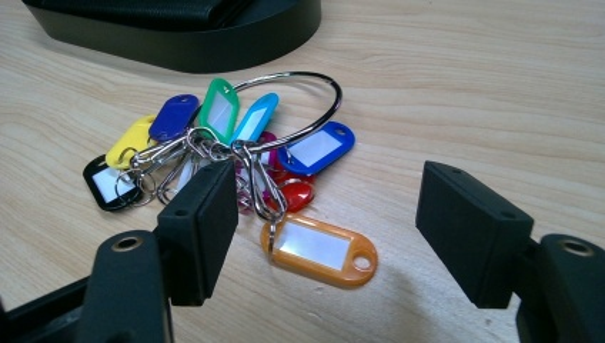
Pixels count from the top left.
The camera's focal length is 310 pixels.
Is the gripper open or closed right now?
It is open.

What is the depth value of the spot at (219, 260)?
It's roughly 82 millimetres from the lens.

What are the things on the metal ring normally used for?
They are normally used to label keys so people can tell them apart.

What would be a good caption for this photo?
A robot gripper hovers over a ring of colorful key tags on a wooden-looking table.

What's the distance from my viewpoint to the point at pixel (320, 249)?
Approximately 123 millimetres.

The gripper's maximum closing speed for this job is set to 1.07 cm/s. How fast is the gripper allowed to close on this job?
It may close at up to 1.07 cm/s.

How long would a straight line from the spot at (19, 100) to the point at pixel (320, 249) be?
Roughly 245 millimetres.

